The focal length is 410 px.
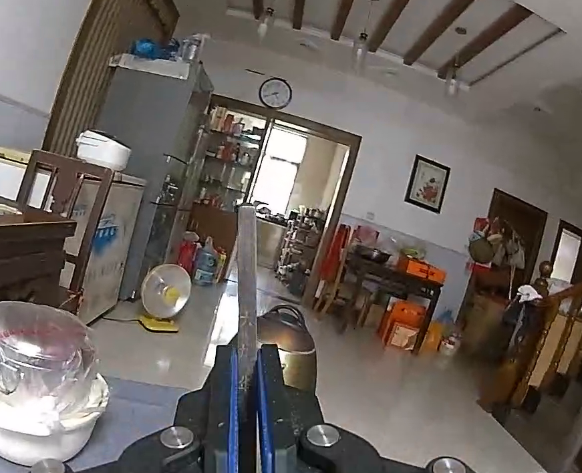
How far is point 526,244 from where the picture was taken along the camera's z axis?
4751 millimetres

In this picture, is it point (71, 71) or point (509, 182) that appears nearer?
point (71, 71)

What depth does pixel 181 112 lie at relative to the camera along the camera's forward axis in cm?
269.4

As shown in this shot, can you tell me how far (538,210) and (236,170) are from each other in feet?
12.871

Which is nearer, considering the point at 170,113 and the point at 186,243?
the point at 170,113

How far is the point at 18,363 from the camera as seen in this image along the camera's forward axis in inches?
12.19

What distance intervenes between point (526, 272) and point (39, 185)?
535.4 centimetres

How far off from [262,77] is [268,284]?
2.412 m

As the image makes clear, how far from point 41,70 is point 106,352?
1.599 m

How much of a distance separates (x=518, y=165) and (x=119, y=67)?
15.146 ft

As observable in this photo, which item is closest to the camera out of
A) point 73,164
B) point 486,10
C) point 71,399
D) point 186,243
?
point 71,399

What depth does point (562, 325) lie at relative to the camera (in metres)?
2.584

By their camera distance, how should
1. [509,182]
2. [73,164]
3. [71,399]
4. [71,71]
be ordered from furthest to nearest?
[509,182] → [71,71] → [73,164] → [71,399]

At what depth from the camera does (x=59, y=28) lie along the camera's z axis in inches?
72.57

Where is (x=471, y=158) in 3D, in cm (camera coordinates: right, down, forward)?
(222.2, -94.9, 462.6)

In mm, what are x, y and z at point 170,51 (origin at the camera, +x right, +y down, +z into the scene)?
(-866, -1391, 2752)

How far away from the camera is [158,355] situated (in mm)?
2112

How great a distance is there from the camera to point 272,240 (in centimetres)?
499.2

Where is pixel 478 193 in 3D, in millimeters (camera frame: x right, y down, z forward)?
(2311, -534, 4667)

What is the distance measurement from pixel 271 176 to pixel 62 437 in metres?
4.560

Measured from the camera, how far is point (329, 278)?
14.927ft

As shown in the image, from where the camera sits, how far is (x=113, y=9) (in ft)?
7.675

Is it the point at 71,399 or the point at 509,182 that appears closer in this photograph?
the point at 71,399
